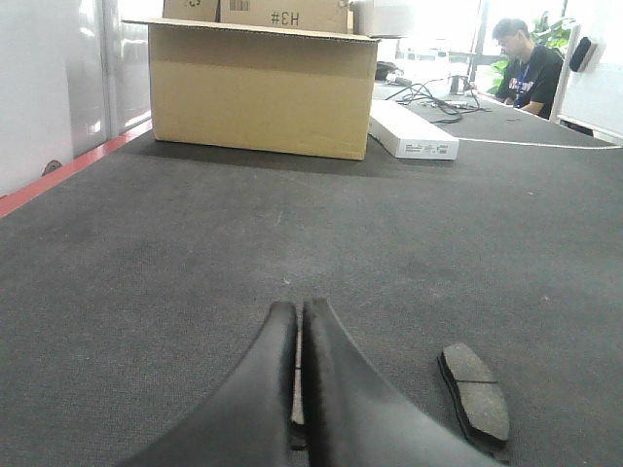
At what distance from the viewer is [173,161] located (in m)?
0.910

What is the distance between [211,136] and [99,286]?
0.595 m

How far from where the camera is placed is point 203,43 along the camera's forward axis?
0.951 metres

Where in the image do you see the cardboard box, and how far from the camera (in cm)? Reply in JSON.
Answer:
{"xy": [261, 89], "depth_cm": 97.5}

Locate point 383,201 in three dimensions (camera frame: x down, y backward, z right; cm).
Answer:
(-1.7, -77.9, 13.6)

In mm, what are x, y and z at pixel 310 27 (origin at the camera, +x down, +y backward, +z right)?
(-414, -1079, 24)

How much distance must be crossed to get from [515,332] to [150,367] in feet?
1.071

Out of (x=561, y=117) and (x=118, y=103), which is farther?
(x=561, y=117)

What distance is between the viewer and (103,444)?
0.304 m

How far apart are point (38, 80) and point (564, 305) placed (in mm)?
818

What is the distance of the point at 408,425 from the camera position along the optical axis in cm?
7.1

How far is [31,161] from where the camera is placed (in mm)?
779

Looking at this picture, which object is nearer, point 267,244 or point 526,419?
point 526,419

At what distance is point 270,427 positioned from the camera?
0.070 m

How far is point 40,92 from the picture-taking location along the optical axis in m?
0.797

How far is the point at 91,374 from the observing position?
1.183 ft

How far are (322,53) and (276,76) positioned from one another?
10.1cm

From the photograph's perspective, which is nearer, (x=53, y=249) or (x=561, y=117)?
(x=53, y=249)
